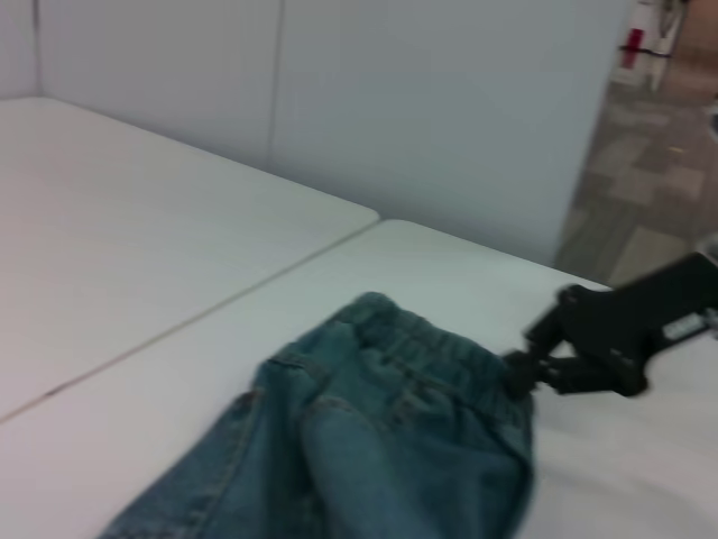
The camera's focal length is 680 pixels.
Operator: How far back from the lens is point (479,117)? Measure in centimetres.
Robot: Around 77.5 centimeters.
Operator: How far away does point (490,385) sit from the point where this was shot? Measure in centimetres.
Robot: Around 45.4 centimeters.
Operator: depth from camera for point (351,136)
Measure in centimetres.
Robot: Around 85.6 centimeters.
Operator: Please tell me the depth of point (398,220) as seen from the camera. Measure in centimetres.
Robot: Around 82.3 centimeters.
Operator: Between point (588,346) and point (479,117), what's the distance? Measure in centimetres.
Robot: Around 41.8 centimeters.
